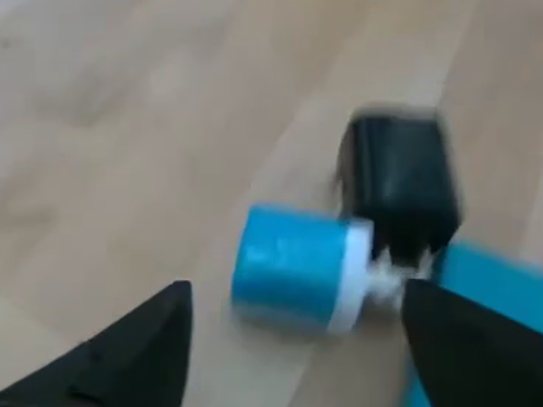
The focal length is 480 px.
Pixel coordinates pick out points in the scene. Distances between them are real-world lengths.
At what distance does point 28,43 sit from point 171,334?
178 millimetres

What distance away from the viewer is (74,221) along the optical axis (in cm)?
16.1

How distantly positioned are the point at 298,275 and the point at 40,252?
8.7cm

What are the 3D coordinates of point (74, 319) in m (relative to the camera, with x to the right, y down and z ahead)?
(-0.060, 0.035, 0.143)

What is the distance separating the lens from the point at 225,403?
0.440 feet

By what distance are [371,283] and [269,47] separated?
0.13 m

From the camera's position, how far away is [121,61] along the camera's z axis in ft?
0.67

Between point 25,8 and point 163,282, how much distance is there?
15.7cm

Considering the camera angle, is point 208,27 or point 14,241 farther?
point 208,27

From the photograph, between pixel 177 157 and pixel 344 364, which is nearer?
pixel 344 364

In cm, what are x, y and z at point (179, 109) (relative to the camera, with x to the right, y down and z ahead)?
(-3.8, -3.8, 19.3)

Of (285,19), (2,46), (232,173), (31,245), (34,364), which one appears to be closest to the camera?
(34,364)

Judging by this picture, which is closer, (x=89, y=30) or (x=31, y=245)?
(x=31, y=245)

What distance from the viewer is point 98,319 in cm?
14.3

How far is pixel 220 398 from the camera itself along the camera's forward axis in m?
0.14

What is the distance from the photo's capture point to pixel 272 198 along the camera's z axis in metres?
0.17

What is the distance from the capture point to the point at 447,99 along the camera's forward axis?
0.692 ft

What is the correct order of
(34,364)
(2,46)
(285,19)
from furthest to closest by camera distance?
(285,19) > (2,46) > (34,364)

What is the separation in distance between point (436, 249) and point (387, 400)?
0.05 m

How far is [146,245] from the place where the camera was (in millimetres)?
159

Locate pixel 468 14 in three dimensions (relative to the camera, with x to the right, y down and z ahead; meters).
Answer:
(0.100, -0.096, 0.247)

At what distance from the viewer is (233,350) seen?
14.2 cm

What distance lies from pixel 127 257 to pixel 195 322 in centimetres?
3.2
